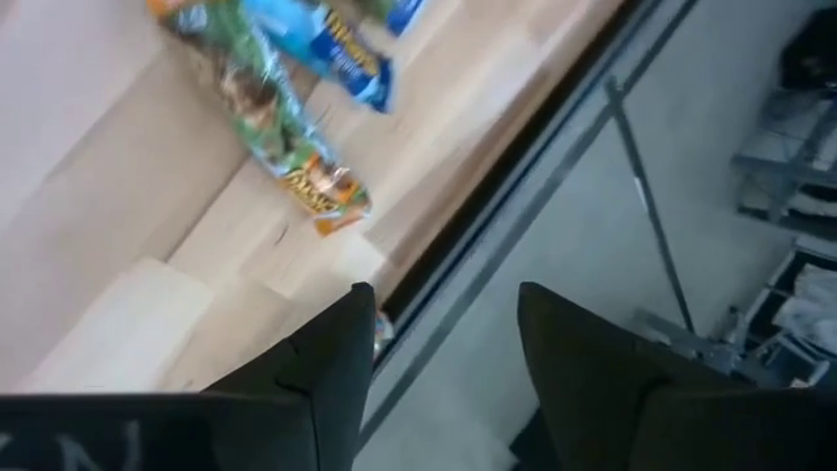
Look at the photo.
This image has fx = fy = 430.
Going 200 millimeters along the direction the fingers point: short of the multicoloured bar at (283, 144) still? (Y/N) N.
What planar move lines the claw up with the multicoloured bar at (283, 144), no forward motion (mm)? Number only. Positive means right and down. -71, -26
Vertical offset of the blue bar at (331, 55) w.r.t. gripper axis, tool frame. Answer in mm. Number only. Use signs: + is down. -64
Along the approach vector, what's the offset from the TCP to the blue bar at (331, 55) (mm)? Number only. 106
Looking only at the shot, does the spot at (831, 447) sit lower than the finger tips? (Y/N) Y.
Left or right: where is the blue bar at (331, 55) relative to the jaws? left
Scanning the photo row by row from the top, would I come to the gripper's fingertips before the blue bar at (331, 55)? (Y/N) N.
